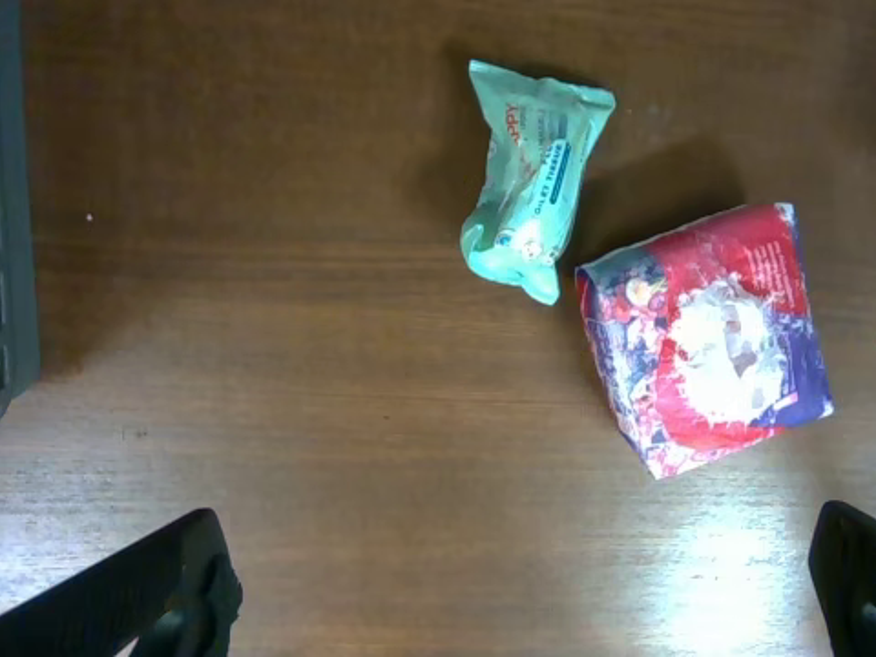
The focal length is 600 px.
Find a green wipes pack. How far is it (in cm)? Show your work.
Pixel: (544, 112)
Endpoints: (497, 281), (543, 78)
Size in the image = √((543 - 497)² + (281 - 78)²) = 208 px
Real size ≈ 11.4 cm
Depth = focal length · real size / size in the image = 600 · 11.4 / 208 = 32.9 cm
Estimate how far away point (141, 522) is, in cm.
36.2
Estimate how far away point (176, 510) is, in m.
0.364
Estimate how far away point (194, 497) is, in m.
0.364
